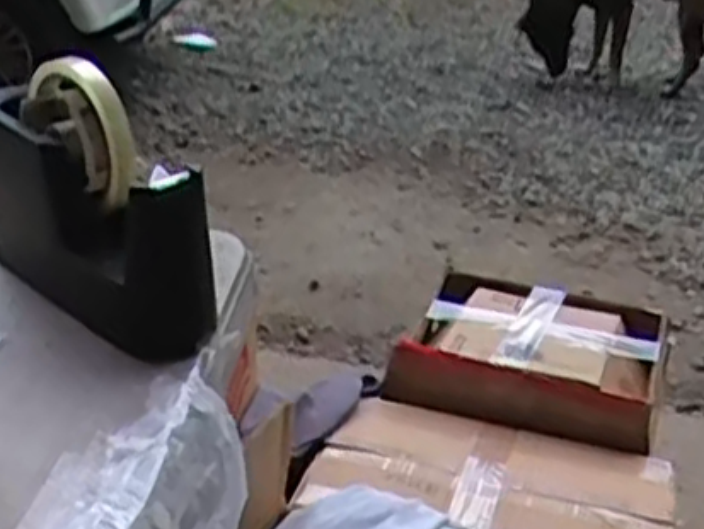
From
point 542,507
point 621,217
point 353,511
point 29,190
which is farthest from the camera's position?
point 621,217

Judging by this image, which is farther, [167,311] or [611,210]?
[611,210]

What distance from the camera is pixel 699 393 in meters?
1.865

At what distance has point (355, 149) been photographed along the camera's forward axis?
279.6 cm

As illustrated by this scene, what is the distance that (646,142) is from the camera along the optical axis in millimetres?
2841

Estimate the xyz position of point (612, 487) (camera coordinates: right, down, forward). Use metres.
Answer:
(0.316, 0.270, 1.206)

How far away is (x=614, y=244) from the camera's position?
2284 mm

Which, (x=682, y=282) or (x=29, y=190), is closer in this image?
(x=29, y=190)

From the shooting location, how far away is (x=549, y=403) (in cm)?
125.3

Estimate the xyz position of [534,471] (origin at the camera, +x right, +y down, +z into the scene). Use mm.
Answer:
(228, 258, 1246)

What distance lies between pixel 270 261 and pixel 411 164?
73.3cm

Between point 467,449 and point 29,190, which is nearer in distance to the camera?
point 29,190

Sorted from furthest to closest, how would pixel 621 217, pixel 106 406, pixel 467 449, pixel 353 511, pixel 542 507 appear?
pixel 621 217 → pixel 467 449 → pixel 542 507 → pixel 353 511 → pixel 106 406

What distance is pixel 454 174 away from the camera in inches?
107.08

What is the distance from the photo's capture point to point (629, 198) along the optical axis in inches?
100.03

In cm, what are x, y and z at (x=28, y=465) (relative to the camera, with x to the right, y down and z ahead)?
(-15.5, 9.6, 49.1)

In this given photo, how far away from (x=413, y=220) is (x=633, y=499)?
1.319 m

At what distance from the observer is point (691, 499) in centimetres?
155.3

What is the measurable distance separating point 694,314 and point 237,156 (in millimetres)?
1211

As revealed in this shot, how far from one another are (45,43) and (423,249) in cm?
118.5

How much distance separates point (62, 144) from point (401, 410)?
813 millimetres

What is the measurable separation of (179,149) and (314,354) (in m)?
1.022

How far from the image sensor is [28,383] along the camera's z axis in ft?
1.798
